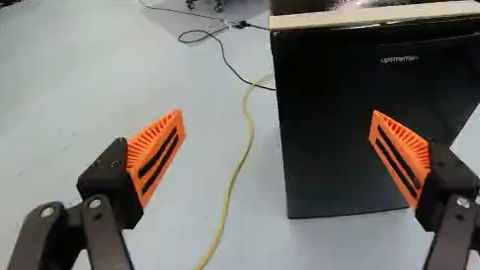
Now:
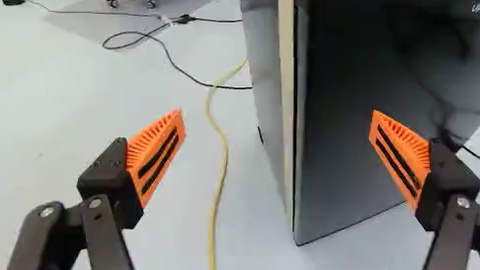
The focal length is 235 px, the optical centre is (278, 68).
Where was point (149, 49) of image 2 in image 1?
[210, 47]
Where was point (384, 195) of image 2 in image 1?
[363, 195]
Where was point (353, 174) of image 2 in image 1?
[325, 163]
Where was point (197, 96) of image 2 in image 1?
[238, 91]
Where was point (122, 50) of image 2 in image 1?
[191, 45]
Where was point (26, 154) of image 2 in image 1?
[116, 110]
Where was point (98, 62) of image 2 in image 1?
[172, 51]
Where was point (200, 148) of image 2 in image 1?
[232, 131]
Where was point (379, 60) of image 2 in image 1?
[325, 83]
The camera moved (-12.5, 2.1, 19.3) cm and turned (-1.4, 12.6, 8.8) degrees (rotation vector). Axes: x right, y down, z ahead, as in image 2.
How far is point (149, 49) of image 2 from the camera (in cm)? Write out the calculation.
In image 1: (210, 47)
Lens distortion: small
Without the rotation = (210, 47) rotated by (1.4, -12.6, -8.8) degrees = (146, 55)
Parallax in y = 55 − 49 = 6 px, too small to triangulate
Depth ≈ 148.3 cm
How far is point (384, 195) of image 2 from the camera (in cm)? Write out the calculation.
In image 1: (363, 195)
Lens distortion: small
Without the rotation = (363, 195) rotated by (1.4, -12.6, -8.8) degrees = (324, 171)
Parallax in x = 324 − 384 = -60 px
Pixels from centre = 324 − 278 = 46 px
Depth = (focal length × move right − pixels from centre × move ahead) ÷ parallax = (235 × (-12.5) − 46 × 19.3) ÷ (-60) = (-2937.5 − 887.8) ÷ (-60) = -3825.3 ÷ (-60) = 63.8 cm
